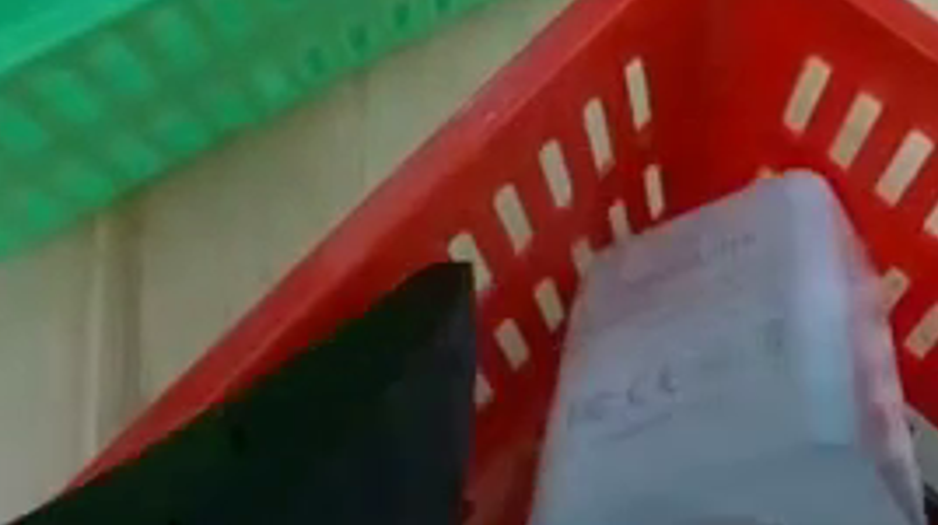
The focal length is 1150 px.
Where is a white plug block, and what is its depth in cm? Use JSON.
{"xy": [729, 397], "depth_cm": 11.8}
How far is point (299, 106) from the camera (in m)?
0.174
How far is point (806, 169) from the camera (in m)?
0.141
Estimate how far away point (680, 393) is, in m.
0.121
